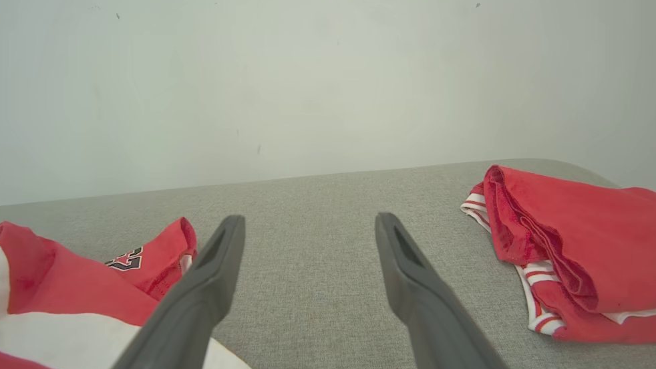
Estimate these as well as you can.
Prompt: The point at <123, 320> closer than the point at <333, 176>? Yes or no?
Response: yes

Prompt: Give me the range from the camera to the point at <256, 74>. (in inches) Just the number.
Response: 22.5

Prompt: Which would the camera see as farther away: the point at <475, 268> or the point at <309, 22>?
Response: point at <309, 22>

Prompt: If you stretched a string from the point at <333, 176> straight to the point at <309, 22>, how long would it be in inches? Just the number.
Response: 10.4

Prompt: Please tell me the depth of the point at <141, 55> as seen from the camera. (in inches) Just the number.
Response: 21.9

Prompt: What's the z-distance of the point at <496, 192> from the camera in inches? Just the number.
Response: 11.6

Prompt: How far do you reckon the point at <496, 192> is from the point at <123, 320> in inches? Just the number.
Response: 11.9

